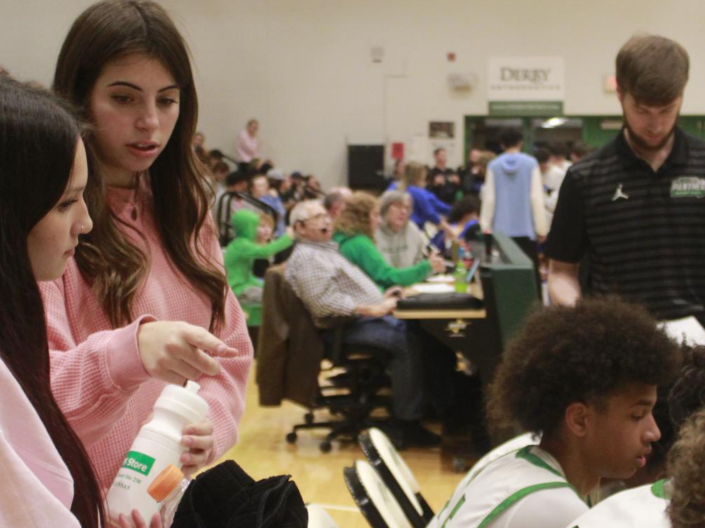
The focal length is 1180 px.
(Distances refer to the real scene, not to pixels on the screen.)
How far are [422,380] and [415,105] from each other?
10778mm

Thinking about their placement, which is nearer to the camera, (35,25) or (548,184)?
(548,184)

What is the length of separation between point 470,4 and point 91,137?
15.9 meters

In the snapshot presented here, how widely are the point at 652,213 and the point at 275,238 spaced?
7.73m

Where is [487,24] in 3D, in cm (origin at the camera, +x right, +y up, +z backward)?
(194, 343, -1706)

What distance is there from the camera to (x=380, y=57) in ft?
56.6

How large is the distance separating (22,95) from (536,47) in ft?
53.7

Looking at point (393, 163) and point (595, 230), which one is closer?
point (595, 230)

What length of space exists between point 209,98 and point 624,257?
47.8ft

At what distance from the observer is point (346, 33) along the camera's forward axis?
17.2 m

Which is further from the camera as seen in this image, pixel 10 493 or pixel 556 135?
pixel 556 135

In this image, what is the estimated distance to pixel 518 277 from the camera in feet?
18.2

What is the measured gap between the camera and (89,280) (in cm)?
170

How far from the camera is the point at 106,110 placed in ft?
5.60

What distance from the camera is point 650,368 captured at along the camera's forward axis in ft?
7.70

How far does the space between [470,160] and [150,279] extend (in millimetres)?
15124

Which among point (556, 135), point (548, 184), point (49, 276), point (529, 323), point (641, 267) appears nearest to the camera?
point (49, 276)

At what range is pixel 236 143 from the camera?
1736 centimetres

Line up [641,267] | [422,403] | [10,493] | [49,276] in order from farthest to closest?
[422,403] > [641,267] > [49,276] > [10,493]

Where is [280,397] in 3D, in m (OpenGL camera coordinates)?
(-0.43, -0.81, -7.08)

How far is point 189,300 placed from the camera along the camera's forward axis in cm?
179

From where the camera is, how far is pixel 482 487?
2.19 m

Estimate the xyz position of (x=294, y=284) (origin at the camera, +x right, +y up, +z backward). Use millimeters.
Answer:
(-339, -123, -6979)
